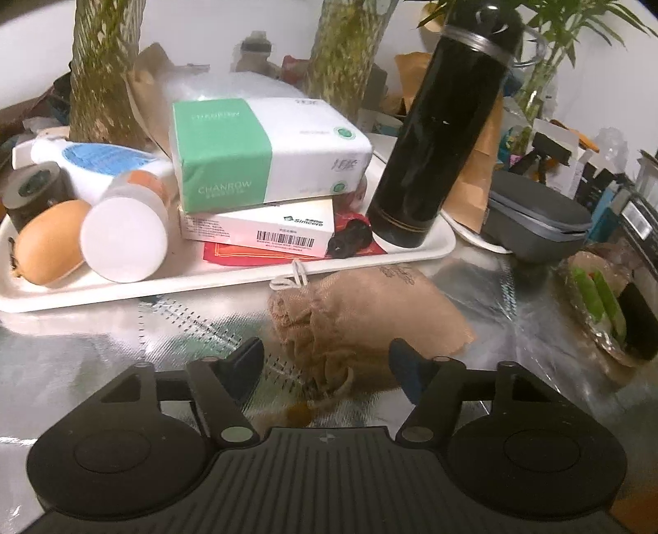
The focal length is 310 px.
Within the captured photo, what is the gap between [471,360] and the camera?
0.204 metres

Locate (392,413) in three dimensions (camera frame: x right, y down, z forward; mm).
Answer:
(38, 81, 159)

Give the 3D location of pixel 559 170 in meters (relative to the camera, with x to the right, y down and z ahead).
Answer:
(0.432, -0.190, 0.421)

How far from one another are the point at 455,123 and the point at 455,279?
142 mm

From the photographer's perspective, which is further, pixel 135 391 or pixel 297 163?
pixel 297 163

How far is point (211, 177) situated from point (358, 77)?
0.222m

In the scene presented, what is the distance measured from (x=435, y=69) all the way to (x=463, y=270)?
0.190m

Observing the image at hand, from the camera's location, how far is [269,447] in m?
0.053

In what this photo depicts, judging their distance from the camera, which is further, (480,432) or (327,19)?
(327,19)

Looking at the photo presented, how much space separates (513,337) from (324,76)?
31.9cm

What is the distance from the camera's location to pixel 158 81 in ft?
0.716

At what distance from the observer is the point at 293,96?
261 mm

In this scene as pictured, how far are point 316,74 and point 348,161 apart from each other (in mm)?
158

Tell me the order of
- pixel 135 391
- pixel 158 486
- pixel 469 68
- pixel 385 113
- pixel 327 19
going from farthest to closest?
pixel 385 113
pixel 327 19
pixel 469 68
pixel 135 391
pixel 158 486

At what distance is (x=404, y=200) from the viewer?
254 millimetres

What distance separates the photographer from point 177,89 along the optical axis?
227mm

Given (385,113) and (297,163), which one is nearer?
(297,163)

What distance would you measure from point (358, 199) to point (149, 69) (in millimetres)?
255

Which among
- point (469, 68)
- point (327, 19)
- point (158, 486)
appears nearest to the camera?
point (158, 486)

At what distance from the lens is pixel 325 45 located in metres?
0.256

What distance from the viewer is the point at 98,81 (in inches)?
7.14

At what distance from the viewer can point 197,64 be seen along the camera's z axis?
0.570 meters

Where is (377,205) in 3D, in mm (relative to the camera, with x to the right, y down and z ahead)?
(47, -62, 272)
